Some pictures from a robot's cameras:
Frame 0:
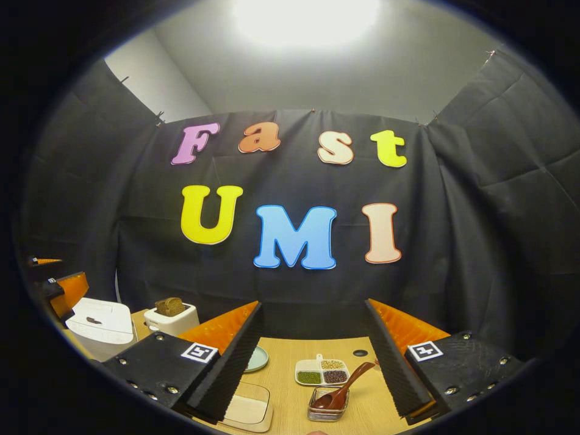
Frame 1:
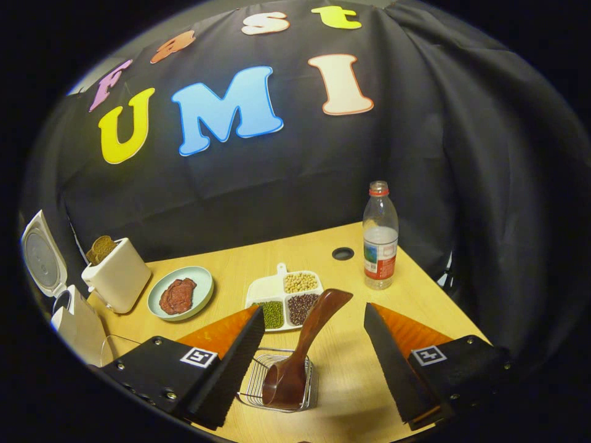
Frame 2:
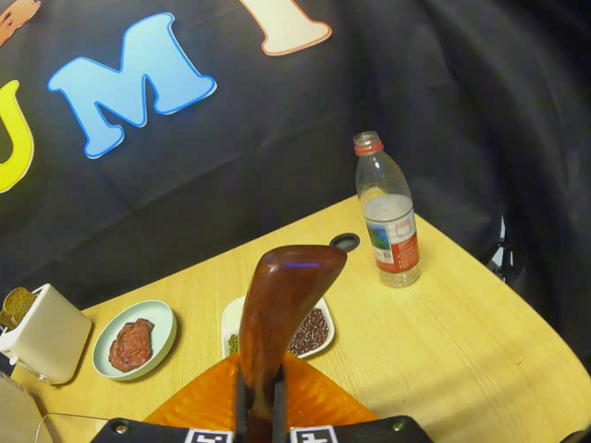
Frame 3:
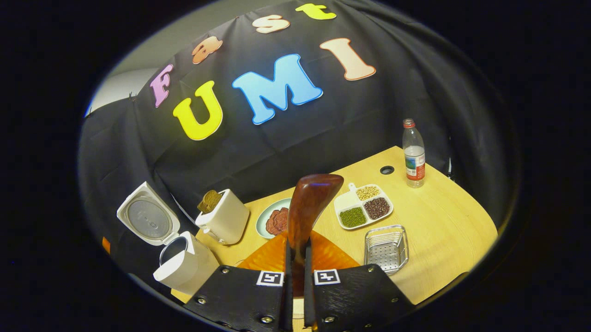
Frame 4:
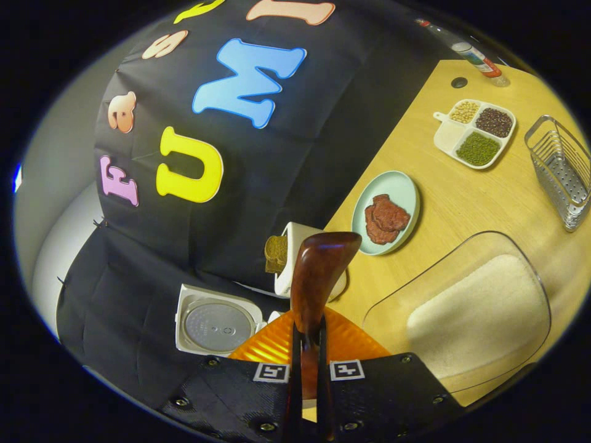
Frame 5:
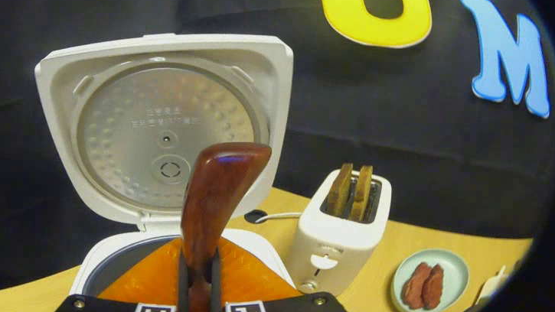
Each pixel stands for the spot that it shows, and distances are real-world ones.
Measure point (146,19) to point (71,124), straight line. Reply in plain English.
Straight-line distance, point (146,19) to point (71,124): 841 millimetres.
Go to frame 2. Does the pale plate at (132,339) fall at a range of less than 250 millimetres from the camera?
No
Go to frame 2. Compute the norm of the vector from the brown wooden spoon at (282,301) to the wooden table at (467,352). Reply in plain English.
The direct distance between the brown wooden spoon at (282,301) and the wooden table at (467,352) works out to 268 millimetres.
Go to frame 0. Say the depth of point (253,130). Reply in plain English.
The image puts point (253,130) at a depth of 1009 millimetres.
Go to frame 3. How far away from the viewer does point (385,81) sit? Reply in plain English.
Point (385,81) is at a depth of 494 millimetres.
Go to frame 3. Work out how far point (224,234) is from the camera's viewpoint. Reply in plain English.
The range from the camera to point (224,234) is 448 millimetres.
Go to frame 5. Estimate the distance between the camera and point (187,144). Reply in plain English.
The image puts point (187,144) at a depth of 213 millimetres.
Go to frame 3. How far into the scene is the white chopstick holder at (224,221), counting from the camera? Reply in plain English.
The distance from the camera to the white chopstick holder at (224,221) is 461 millimetres.
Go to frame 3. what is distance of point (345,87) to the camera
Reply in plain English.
The estimated depth of point (345,87) from the camera is 541 millimetres.
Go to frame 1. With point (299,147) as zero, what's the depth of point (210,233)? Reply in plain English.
Point (210,233) is farther from the camera than point (299,147) by 85 millimetres.
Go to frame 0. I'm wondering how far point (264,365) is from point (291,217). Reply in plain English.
From point (291,217) to point (264,365) it is 676 millimetres.
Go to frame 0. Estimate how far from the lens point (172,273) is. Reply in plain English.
Looking through the camera, point (172,273) is about 807 millimetres away.
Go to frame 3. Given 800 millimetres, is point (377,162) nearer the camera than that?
Yes
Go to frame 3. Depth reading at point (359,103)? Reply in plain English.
From the look of it, point (359,103) is 569 millimetres from the camera.
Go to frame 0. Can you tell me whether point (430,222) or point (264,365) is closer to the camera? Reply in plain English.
Comparing point (430,222) with point (264,365), the nearer to the camera is point (264,365).
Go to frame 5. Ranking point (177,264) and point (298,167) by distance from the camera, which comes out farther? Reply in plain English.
From the camera's viewpoint, the farther of point (177,264) and point (298,167) is point (298,167).
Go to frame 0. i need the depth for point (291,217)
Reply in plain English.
Point (291,217) is at a depth of 860 millimetres.
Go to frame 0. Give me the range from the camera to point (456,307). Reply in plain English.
The estimated depth of point (456,307) from the camera is 473 millimetres.
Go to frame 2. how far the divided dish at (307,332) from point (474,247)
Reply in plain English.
distance from the divided dish at (307,332) to point (474,247) is roughly 574 millimetres
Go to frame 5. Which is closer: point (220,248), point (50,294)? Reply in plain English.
Checking point (220,248) against point (50,294), the one with less depth is point (220,248).
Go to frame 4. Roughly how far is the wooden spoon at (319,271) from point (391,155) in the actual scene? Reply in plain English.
Straight-line distance, the wooden spoon at (319,271) to point (391,155): 521 millimetres.
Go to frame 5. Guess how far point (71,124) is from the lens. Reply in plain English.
The range from the camera to point (71,124) is 150 millimetres.
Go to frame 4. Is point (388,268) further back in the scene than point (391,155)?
No
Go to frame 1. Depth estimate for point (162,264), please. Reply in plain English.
Measured from the camera, point (162,264) is 574 millimetres away.
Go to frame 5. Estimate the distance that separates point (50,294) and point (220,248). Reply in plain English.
The segment joining point (50,294) and point (220,248) has a length of 440 millimetres.
